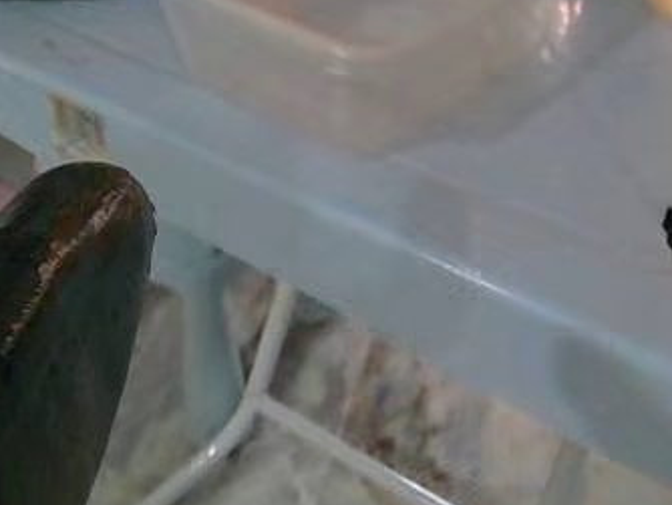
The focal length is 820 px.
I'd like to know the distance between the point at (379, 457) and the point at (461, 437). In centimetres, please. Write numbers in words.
Eleven centimetres
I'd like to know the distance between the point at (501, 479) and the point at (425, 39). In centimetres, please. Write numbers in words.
Eighty-six centimetres
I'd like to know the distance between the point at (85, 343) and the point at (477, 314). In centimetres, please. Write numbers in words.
Seventeen centimetres
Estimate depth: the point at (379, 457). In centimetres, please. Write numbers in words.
One hundred four centimetres
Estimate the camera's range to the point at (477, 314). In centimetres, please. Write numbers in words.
Twenty-three centimetres
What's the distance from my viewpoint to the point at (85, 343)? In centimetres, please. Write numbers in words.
Eight centimetres
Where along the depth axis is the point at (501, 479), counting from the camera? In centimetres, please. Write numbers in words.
One hundred two centimetres
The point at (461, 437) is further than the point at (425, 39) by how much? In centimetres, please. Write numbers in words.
Eighty-one centimetres
